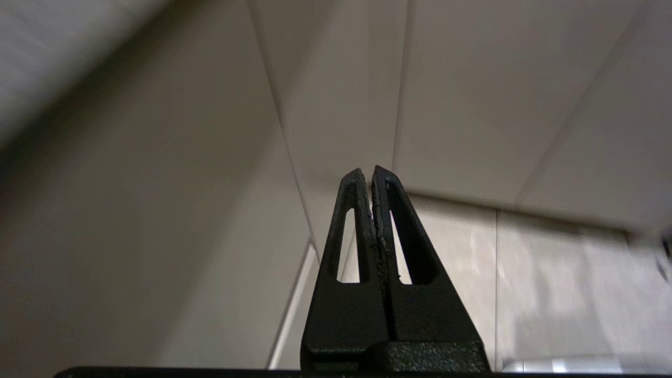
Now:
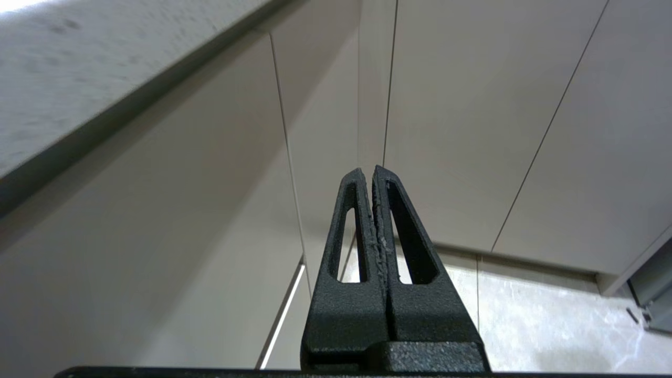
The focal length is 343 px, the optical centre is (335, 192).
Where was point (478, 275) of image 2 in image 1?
[497, 231]
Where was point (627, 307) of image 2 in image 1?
[656, 261]
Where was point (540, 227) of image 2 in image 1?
[571, 182]
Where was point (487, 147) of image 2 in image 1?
[521, 97]
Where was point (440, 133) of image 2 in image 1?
[465, 82]
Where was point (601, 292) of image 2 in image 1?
[630, 245]
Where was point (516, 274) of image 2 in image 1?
[538, 229]
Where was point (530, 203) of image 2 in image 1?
[564, 158]
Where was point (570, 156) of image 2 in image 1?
[621, 105]
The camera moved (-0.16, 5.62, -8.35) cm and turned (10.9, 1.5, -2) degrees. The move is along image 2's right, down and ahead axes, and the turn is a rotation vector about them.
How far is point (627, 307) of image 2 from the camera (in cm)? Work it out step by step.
Same point in image 1: (656, 261)
Lens distortion: small
With the camera's turn undone = (656, 261) rotated by (-10.9, -1.5, 2) degrees = (655, 342)
Disparity in y = 342 - 307 = 35 px
Pixels from centre = 342 - 192 = 150 px
Depth = (focal length * move down - pixels from centre * move ahead) / disparity = (343 * 5.62 - 150 * (-8.35)) / 35 = (1927.66 - (-1252.5)) / 35 = 3180.16 / 35 = 90.9 cm
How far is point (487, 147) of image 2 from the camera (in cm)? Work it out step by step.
Same point in image 1: (521, 97)
Lens distortion: small
With the camera's turn undone = (521, 97) rotated by (-10.9, -1.5, 2) degrees = (506, 171)
Disparity in y = 171 - 147 = 24 px
Pixels from centre = 171 - 192 = -21 px
Depth = (focal length * move down - pixels from centre * move ahead) / disparity = (343 * 5.62 - (-21) * (-8.35)) / 24 = (1927.66 - 175.35) / 24 = 1752.31 / 24 = 73.0 cm
